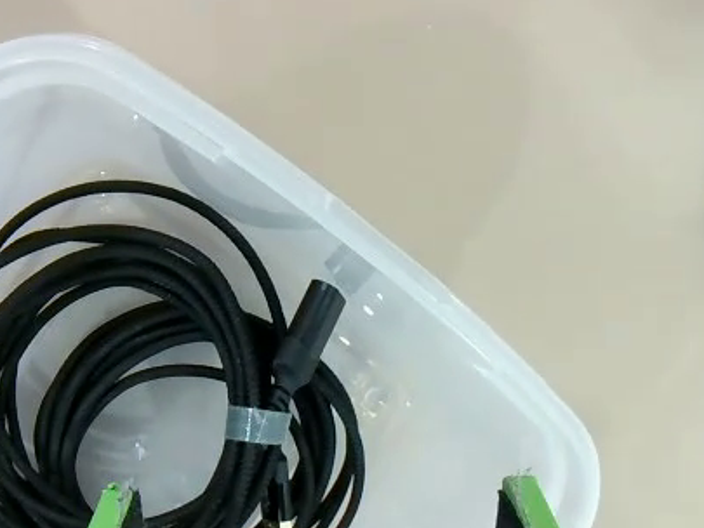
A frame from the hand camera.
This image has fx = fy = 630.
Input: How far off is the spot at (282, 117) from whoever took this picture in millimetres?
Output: It's 246 mm away.
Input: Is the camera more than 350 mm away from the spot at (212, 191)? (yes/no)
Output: no
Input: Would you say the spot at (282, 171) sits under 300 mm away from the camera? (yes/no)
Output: yes
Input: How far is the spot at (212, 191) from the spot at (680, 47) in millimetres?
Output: That's roughly 246 mm.
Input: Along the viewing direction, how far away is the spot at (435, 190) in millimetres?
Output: Depth: 264 mm.
